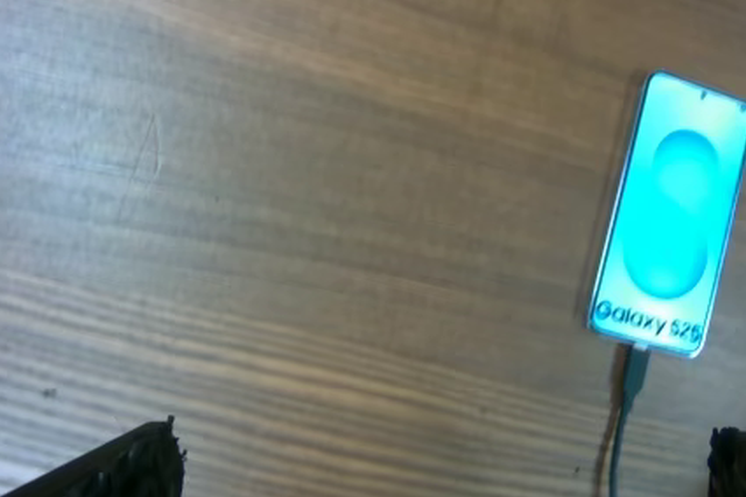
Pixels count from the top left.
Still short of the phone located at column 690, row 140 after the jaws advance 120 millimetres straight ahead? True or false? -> True.
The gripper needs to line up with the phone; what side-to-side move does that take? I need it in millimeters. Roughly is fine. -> Right 130 millimetres.
